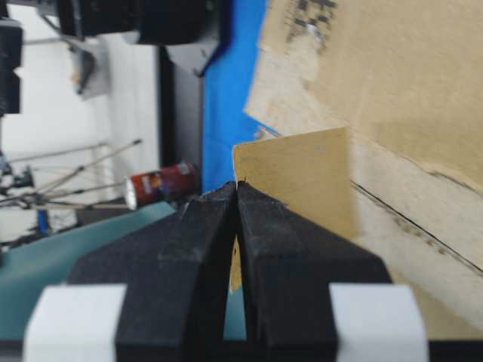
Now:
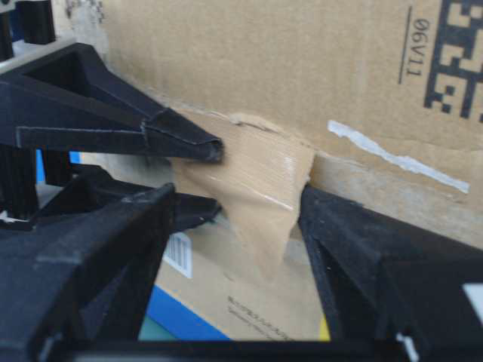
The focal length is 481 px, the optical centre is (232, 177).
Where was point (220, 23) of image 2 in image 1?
[454, 76]
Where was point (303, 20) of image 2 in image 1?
out of view
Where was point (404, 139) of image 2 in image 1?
out of view
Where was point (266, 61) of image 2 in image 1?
out of view
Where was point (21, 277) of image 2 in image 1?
on the gripper
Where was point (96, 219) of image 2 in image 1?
on the gripper
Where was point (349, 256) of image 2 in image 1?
on the gripper
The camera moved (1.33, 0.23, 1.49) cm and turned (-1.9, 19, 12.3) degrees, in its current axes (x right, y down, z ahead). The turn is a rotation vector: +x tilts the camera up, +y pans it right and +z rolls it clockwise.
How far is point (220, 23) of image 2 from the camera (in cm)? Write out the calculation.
Match in image 1: (454, 76)
Lens distortion: small
Without the rotation = (454, 76) rotated by (1.9, -19, -12.3) degrees = (257, 43)
Disparity in x = 257 - 220 = 37 px
Pixels from centre = 257 - 232 = 25 px
Depth = (focal length × move right - pixels from centre × move ahead) / disparity = (481 × 1.33 - 25 × 1.49) / 37 = (639.73 - 37.25) / 37 = 602.48 / 37 = 16.3 cm
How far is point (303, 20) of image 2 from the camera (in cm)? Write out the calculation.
Match in image 1: out of view, so can't triangulate
Depth ≈ 13.5 cm
